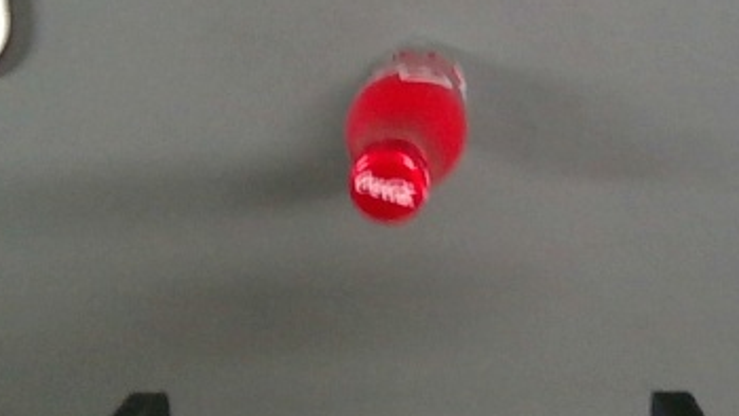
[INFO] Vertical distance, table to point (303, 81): 0.0 centimetres
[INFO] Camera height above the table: 44.6 centimetres
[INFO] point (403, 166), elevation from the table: 18.3 centimetres
